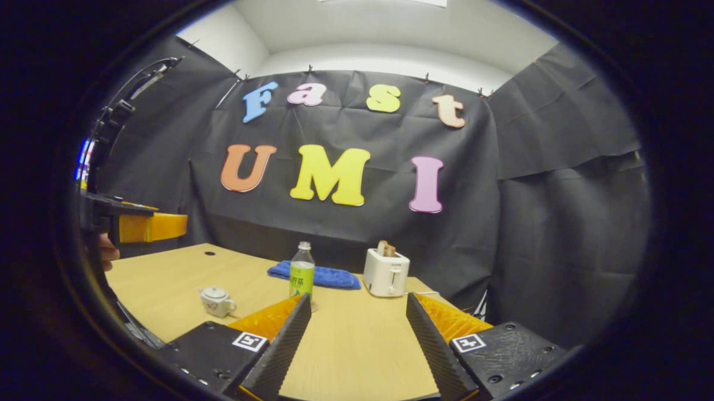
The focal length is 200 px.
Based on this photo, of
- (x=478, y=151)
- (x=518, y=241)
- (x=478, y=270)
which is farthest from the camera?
(x=478, y=151)

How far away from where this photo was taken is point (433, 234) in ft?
2.829

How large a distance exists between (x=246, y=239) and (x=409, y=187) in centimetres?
89.7

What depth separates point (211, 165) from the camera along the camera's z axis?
0.992 m

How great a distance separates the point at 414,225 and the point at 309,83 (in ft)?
4.129

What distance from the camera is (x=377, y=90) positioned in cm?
105.5

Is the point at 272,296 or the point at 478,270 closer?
the point at 272,296

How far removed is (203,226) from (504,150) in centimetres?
186.8

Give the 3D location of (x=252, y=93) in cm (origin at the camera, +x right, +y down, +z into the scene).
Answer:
(-81.6, -96.1, 112.3)

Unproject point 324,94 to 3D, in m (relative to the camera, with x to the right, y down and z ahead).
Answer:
(-0.210, -0.776, 1.064)

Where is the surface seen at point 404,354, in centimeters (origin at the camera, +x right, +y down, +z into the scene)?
(9.7, 35.9, 26.7)

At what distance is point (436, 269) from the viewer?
2.736ft

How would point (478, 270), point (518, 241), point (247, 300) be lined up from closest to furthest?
point (247, 300), point (518, 241), point (478, 270)

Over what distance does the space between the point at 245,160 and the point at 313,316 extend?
1.017 meters

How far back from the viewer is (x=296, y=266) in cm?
43.8

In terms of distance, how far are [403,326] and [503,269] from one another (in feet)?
2.148

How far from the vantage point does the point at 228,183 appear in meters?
0.970

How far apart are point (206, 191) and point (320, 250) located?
859mm

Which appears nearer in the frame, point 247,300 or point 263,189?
point 247,300

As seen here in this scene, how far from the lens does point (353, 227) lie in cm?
88.9

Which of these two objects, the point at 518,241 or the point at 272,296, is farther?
the point at 518,241

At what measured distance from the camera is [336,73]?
1.103 m

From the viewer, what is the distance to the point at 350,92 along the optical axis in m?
1.055
